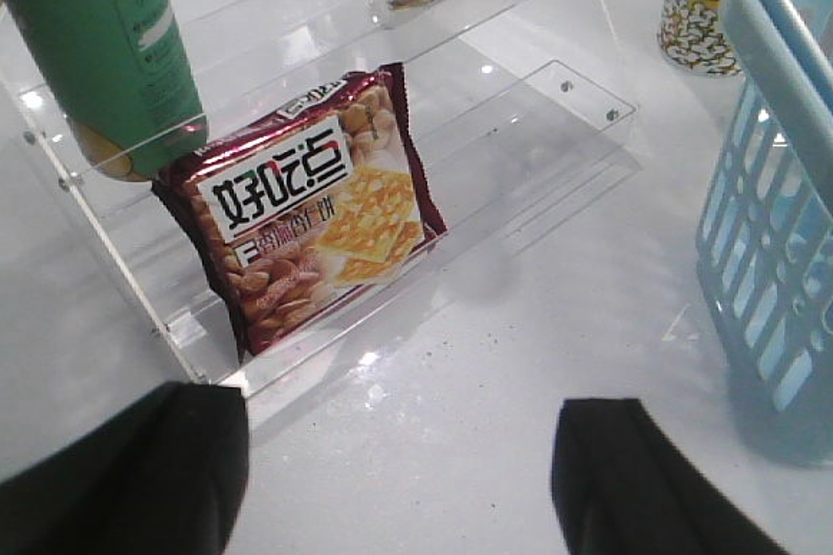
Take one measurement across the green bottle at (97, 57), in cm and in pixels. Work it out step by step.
Real span ~ 6.4 cm
Edge pixels: (47, 82), (174, 19)
Span in the image = sqrt((174 - 47)**2 + (82 - 19)**2) = 142 px
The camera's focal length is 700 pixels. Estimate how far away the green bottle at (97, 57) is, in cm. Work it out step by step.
Depth = focal length * real span / span in the image = 700 * 6.4 / 142 = 31.5 cm
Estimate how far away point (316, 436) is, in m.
0.386
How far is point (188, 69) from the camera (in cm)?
35.2
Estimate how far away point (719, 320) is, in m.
0.418
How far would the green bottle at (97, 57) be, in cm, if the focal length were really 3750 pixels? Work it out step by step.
Depth = focal length * real span / span in the image = 3750 * 6.4 / 142 = 169.0 cm
